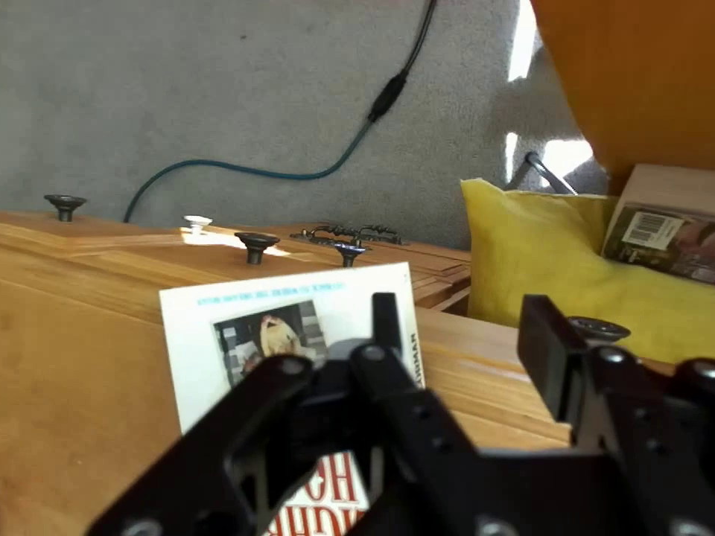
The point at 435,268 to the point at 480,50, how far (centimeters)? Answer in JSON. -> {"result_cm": 50.0}
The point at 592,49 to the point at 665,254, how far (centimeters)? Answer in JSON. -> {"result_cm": 23.3}
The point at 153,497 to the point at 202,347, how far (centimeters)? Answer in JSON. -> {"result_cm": 14.2}
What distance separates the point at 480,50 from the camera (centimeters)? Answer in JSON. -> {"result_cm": 91.4}
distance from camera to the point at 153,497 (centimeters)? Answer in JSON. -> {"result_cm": 8.2}
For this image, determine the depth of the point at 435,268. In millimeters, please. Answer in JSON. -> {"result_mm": 594}
